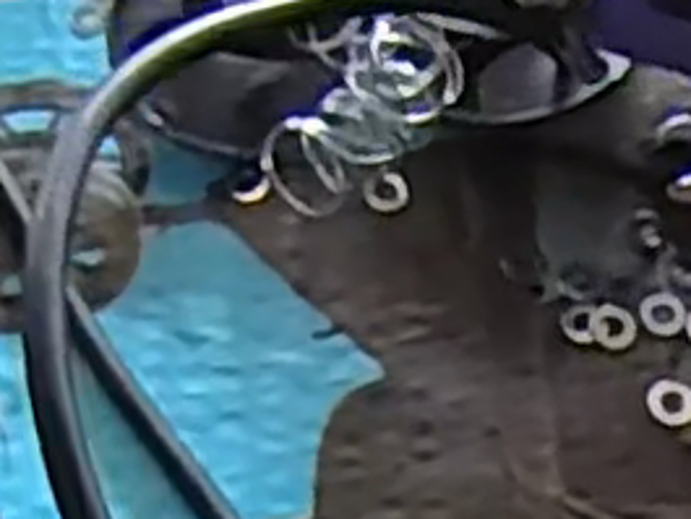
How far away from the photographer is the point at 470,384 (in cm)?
36.1

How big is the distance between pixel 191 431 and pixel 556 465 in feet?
0.246

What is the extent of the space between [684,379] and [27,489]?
139 mm

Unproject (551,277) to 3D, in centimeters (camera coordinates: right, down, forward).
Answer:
(4.5, 0.4, 37.5)

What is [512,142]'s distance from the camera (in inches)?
15.56

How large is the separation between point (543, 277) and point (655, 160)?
0.041 m

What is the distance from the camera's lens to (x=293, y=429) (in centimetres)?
35.4

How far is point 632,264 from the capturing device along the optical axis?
376mm

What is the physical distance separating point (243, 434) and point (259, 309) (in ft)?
0.100

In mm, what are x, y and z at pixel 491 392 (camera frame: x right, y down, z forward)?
(30, 28, 360)

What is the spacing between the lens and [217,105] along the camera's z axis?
0.384m

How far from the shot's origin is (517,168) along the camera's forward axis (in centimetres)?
39.1

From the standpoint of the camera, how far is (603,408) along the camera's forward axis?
1.174 ft

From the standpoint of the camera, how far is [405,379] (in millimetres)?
361

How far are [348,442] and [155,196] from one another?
0.247 ft

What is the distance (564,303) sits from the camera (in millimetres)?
371

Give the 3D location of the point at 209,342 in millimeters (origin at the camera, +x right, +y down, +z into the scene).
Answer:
(-29, 18, 365)
